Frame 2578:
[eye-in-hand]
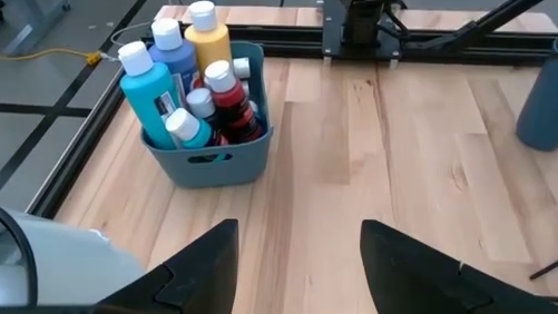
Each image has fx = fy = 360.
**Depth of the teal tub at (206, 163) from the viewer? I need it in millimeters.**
Roughly 388 mm

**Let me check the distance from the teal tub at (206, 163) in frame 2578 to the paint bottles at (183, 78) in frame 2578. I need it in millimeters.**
Roughly 94 mm

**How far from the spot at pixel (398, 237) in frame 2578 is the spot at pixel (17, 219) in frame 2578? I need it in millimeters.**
Roughly 176 mm

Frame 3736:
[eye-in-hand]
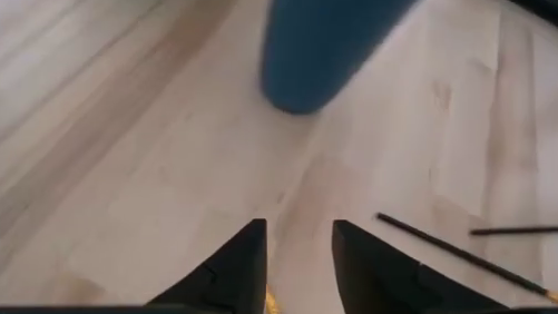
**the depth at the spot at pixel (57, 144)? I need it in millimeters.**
Roughly 199 mm

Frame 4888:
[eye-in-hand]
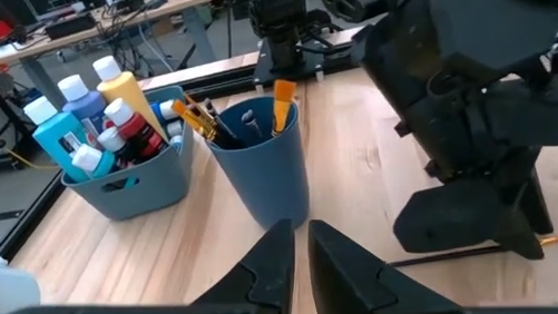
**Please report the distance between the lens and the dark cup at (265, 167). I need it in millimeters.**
Roughly 305 mm

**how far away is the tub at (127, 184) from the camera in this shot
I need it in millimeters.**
Roughly 414 mm

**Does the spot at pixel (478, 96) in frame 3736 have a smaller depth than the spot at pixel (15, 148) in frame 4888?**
Yes

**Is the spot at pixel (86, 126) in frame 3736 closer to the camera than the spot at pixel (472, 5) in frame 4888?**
No

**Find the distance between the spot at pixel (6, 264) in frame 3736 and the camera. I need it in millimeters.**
Roughly 161 mm

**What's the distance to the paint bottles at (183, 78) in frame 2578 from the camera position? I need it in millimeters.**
Roughly 388 mm

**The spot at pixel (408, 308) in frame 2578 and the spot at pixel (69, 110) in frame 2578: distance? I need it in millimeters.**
Roughly 2150 mm

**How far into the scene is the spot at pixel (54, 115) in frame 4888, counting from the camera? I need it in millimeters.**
Roughly 404 mm

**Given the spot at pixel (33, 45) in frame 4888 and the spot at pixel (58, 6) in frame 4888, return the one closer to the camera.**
The spot at pixel (33, 45) in frame 4888

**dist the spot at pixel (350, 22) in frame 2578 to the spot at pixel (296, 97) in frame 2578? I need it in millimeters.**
Roughly 150 mm

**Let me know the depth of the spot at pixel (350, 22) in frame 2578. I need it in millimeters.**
Roughly 577 mm

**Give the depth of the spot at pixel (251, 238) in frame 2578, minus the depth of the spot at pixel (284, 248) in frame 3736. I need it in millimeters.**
177 mm

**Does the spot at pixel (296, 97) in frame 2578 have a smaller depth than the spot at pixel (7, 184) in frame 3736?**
No

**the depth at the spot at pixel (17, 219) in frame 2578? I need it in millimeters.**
Roughly 168 mm

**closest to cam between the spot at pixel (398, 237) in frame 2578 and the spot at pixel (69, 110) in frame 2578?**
The spot at pixel (398, 237) in frame 2578

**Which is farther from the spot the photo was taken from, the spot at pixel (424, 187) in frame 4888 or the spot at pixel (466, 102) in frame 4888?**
The spot at pixel (424, 187) in frame 4888

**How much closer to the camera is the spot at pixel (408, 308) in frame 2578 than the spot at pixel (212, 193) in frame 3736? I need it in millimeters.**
136 mm

